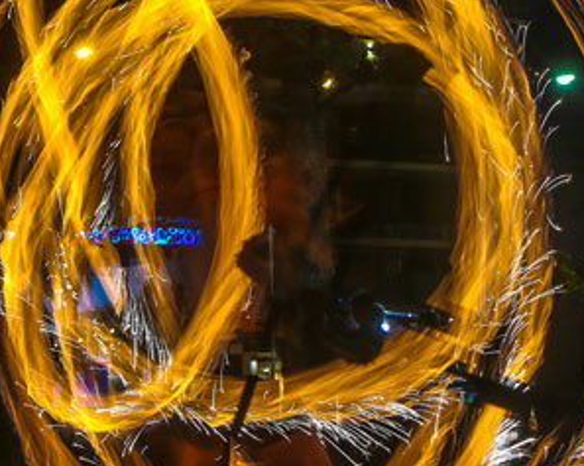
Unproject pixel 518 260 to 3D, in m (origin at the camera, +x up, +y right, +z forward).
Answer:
(-0.14, 1.13, 9.06)

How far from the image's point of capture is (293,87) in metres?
11.7

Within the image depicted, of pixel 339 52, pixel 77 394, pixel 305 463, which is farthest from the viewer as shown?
pixel 339 52

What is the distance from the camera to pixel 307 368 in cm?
708

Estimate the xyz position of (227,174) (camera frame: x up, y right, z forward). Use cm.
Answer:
(31, -34, 941)

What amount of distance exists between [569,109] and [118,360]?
89.6 feet

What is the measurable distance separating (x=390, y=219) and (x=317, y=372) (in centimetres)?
2618

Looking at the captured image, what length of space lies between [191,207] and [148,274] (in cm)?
118

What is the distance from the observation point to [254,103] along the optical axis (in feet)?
32.5

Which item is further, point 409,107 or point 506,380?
point 409,107

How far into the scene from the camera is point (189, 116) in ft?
27.9

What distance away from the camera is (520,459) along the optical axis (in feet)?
36.7

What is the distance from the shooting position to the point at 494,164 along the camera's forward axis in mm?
9437

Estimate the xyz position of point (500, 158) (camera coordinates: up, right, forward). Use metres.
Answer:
(0.39, 1.09, 9.43)

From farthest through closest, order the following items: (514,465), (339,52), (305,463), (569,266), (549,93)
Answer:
(549,93) → (569,266) → (339,52) → (514,465) → (305,463)

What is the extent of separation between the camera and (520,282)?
9214 mm

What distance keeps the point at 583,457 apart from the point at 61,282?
3.16 metres

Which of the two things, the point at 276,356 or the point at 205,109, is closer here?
the point at 276,356

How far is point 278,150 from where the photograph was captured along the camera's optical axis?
22.6 feet

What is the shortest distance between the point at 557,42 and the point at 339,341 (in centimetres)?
2956

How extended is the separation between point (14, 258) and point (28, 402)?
0.71m

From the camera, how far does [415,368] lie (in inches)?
358
